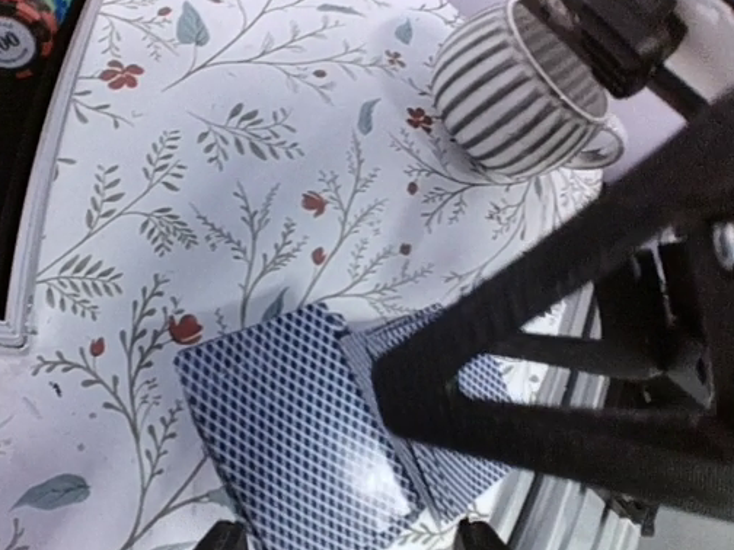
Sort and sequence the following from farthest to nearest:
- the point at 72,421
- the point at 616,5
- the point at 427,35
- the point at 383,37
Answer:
the point at 427,35 > the point at 383,37 > the point at 72,421 > the point at 616,5

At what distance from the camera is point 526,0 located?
128mm

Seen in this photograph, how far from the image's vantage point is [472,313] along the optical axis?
3.05 inches

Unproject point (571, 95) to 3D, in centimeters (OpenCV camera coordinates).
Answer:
(11.3, -10.0, 24.7)

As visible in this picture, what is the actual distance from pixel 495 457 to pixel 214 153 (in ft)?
0.55

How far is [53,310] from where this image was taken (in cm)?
14.4

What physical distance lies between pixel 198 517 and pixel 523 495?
0.530 feet

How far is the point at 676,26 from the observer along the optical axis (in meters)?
0.10

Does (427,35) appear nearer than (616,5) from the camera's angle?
No

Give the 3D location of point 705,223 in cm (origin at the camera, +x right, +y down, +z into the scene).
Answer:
(4.6, -0.7, 5.7)

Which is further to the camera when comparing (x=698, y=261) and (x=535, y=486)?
(x=535, y=486)

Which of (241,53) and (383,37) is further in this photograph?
(383,37)

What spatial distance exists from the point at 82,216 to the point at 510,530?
23.7cm

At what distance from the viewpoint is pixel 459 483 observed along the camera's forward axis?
17.3cm

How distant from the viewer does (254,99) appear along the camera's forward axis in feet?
0.72

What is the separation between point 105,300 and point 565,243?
0.15 metres

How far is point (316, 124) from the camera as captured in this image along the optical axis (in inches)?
9.16

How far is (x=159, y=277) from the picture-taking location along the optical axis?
0.555ft

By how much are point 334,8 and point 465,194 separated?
0.457 feet

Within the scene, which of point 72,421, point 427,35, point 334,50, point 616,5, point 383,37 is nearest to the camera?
point 616,5

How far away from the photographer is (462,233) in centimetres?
26.1

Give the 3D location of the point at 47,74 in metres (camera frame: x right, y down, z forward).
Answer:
(-0.112, -0.072, 0.141)

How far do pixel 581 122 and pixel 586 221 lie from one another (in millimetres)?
197
